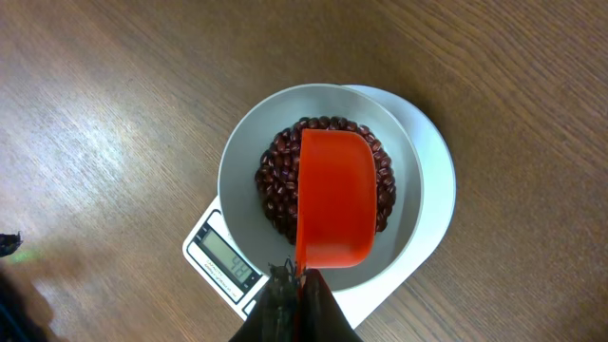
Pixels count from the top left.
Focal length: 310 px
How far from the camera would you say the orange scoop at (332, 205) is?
around 11.0 centimetres

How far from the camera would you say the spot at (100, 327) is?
around 32.5 centimetres

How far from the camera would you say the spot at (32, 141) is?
around 34.5 centimetres

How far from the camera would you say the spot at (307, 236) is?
around 10.9 centimetres

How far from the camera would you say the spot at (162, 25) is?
around 30.0 centimetres

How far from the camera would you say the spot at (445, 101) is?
around 23.7 centimetres

